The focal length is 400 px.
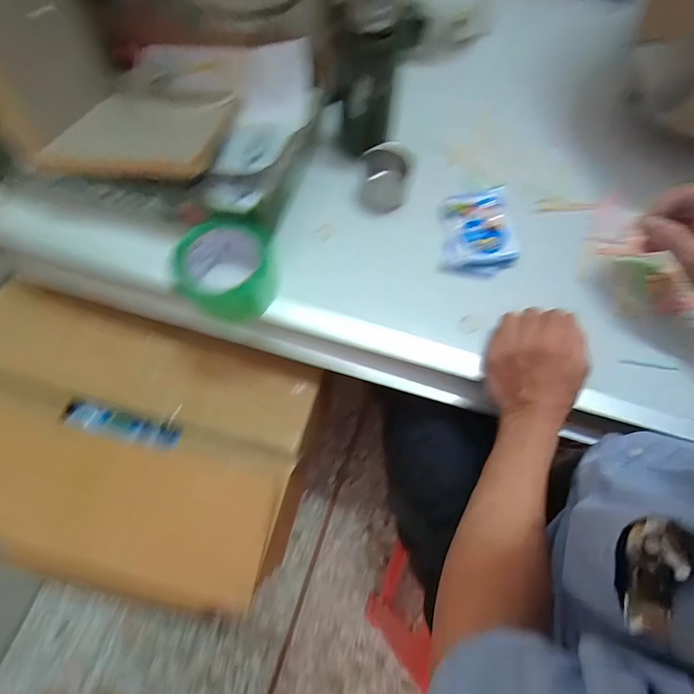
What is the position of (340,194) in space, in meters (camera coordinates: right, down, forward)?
(-0.008, -0.196, 0.522)

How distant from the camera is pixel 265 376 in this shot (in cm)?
56.5

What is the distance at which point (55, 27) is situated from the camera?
468mm

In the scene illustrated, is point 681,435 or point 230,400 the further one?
point 230,400

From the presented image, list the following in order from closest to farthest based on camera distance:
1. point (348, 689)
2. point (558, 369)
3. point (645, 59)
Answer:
1. point (558, 369)
2. point (645, 59)
3. point (348, 689)

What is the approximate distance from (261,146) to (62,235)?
272 millimetres

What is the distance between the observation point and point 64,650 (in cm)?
92.5

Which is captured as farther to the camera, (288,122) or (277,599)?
(277,599)

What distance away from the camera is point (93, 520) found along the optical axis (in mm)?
486

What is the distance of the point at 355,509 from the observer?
104.8 centimetres

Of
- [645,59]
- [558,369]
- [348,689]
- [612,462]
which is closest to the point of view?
[612,462]

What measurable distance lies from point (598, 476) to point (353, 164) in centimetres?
44.4

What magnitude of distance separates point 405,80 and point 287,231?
1.373 feet

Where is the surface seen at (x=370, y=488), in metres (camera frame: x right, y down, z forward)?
(0.063, 0.374, 1.070)

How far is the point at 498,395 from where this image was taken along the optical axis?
1.393 ft

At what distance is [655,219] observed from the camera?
407mm

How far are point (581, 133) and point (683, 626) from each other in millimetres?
917

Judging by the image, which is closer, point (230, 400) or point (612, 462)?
point (612, 462)

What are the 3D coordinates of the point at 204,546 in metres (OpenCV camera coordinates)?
(-0.180, 0.252, 0.510)

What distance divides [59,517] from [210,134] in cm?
50.0

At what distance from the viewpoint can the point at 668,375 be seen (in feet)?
1.49

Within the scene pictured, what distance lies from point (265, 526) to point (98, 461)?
225mm

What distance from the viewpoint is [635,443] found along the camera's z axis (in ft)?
1.14
